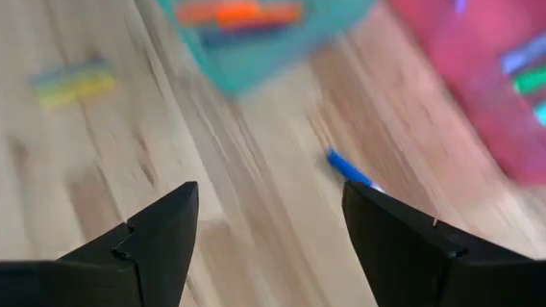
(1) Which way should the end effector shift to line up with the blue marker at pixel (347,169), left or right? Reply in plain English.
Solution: Horizontally, the blue marker at pixel (347,169) is offset from the gripper to the right.
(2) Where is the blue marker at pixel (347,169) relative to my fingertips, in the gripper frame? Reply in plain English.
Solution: In gripper coordinates, the offset from the fingertips to the blue marker at pixel (347,169) is 7.8 cm to the right, 6.3 cm down and 14.7 cm forward.
